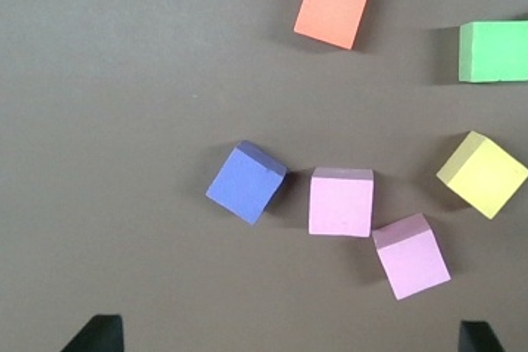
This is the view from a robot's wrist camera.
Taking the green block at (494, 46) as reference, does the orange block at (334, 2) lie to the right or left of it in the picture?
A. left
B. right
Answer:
A
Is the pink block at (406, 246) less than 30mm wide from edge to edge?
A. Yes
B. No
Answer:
B
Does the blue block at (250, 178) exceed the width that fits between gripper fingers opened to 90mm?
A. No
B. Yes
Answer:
A
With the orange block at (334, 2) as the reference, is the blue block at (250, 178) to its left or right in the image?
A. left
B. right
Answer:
A
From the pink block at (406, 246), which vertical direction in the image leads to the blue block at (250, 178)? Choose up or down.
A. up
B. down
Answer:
A
